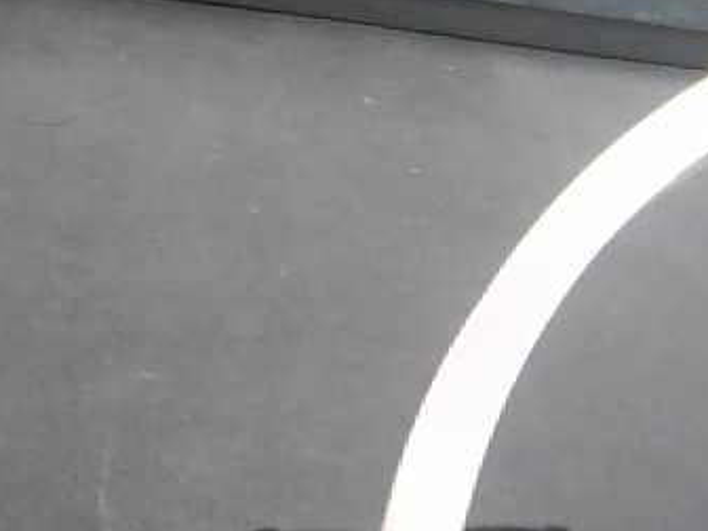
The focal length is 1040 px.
Does the spot at (x=671, y=407) sit beyond the 40in mark from the camera? (yes/no)
no
Farther one, the spot at (x=274, y=458) or the spot at (x=660, y=331)? Reply in plain English.
The spot at (x=660, y=331) is deeper.
Guess how far the spot at (x=68, y=152) is from the lens. (Unit: inches) Reply in plain English.
About 27.6in from the camera.
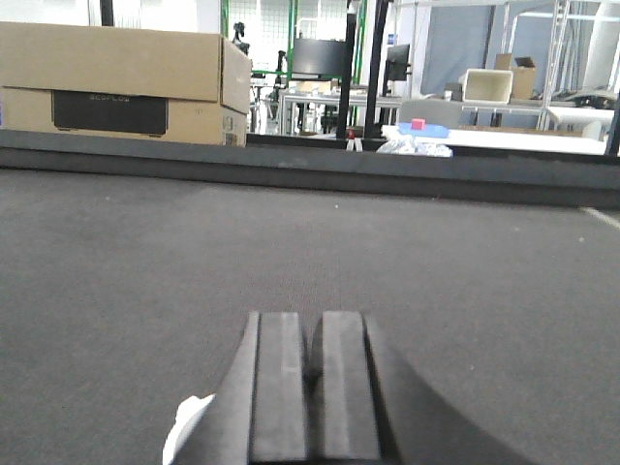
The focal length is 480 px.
Does the spot at (x=60, y=313) sit beyond the 9in mark from the camera? (yes/no)
yes
Farther one, the spot at (x=446, y=437) or the spot at (x=476, y=402)? Reply in plain English.
The spot at (x=476, y=402) is deeper.
Guess how far the spot at (x=291, y=301) is from the lens. (Unit: inches) Reply in plain English.
About 20.2in from the camera.
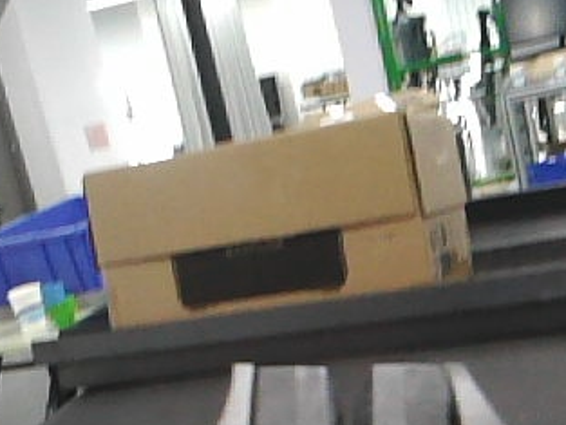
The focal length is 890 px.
Does the spot at (x=49, y=360) sit beyond the 39in mark from the camera? (yes/no)
yes
Guess how far the spot at (x=223, y=368) is from the lens. (Unit: inches) Reply in plain English.
About 46.0in from the camera.
